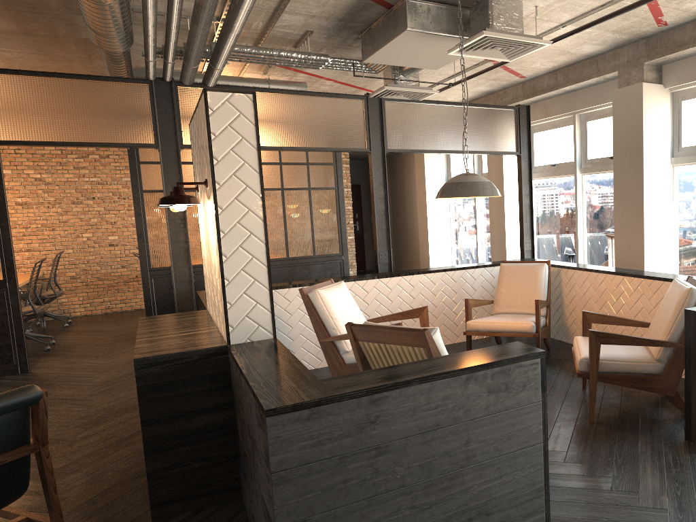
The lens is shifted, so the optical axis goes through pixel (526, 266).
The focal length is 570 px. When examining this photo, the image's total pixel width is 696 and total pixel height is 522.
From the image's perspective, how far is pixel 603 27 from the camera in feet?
17.3

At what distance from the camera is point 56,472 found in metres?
3.38

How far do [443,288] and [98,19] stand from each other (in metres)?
3.57

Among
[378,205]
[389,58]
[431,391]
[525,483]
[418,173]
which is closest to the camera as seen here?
[431,391]

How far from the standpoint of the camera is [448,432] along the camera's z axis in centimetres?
234

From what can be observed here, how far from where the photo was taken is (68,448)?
3.72 metres

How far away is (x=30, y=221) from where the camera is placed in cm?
836

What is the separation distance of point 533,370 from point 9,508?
8.49 ft

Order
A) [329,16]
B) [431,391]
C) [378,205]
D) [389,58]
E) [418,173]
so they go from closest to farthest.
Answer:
[431,391], [329,16], [389,58], [378,205], [418,173]

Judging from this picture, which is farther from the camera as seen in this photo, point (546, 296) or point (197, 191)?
point (546, 296)

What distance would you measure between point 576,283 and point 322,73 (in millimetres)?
3924

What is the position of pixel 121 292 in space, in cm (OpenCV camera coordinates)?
(-648, 41, 902)

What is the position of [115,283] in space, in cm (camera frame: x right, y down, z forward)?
(-655, 27, 898)

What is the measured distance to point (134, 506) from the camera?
295cm

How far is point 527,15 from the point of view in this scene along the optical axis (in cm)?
488

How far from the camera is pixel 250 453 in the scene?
2451mm

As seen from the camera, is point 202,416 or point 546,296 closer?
point 202,416

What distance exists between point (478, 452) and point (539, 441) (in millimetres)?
320

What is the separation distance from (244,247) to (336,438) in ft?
4.42

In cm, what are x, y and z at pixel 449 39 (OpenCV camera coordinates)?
(-64, -187, 464)

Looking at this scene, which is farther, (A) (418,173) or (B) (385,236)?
(A) (418,173)

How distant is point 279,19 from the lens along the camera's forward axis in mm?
4737

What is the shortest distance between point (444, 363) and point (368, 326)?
27.0 inches
